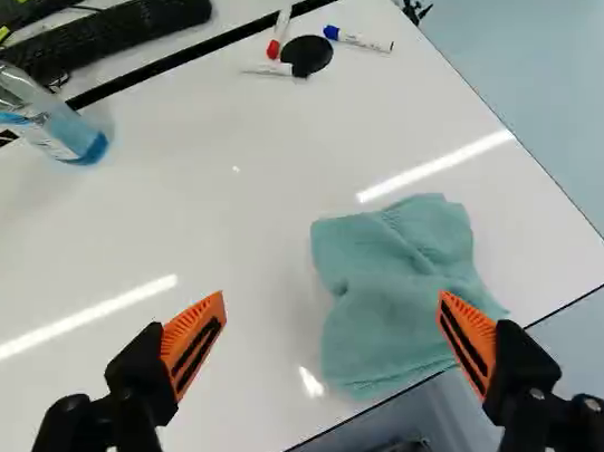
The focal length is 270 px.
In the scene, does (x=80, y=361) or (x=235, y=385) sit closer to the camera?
(x=235, y=385)

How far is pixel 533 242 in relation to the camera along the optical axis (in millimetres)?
290

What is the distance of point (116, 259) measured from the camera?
14.78 inches

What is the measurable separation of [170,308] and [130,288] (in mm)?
65

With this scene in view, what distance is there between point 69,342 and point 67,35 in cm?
54.3

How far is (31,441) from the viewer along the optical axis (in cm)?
30.7

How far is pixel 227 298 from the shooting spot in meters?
0.330

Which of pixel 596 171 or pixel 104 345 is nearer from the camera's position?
pixel 104 345

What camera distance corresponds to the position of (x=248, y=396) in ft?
0.937

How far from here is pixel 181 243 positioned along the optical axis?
36.8 cm

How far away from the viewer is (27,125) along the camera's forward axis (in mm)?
366

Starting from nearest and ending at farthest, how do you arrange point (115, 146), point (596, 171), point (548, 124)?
point (115, 146) → point (596, 171) → point (548, 124)

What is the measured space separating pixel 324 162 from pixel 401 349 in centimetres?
25.6

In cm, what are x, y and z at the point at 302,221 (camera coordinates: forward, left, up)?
(35.1, 0.0, 0.5)

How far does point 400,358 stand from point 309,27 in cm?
53.8

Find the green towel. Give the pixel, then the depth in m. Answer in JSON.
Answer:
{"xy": [395, 289], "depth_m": 0.226}

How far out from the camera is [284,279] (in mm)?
327

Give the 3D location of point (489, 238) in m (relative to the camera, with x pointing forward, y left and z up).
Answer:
(0.301, -0.226, -0.015)
